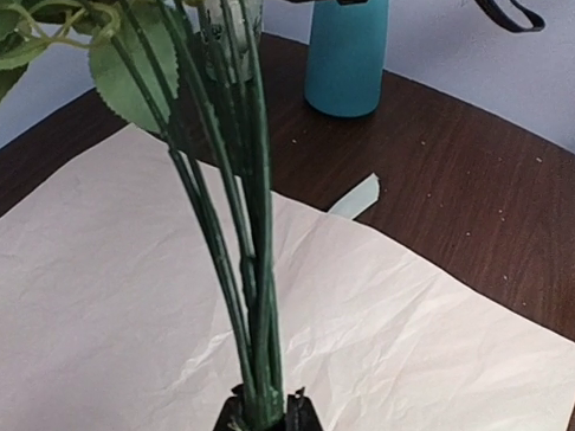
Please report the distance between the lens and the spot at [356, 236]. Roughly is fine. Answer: About 13 inches
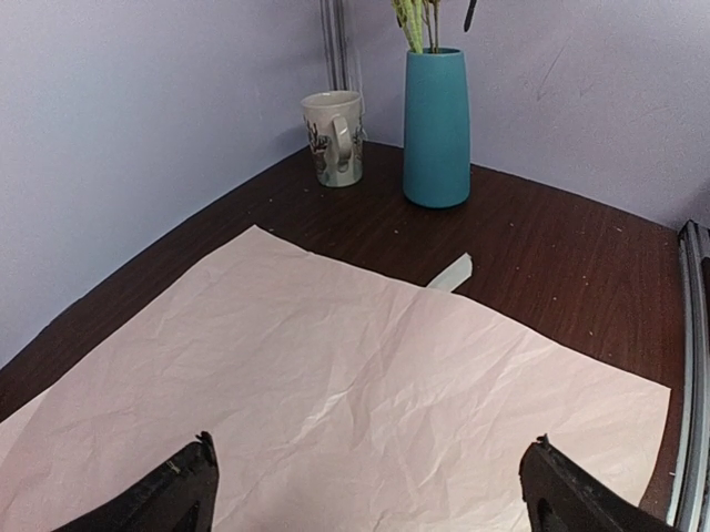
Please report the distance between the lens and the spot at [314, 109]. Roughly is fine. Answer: About 19 inches
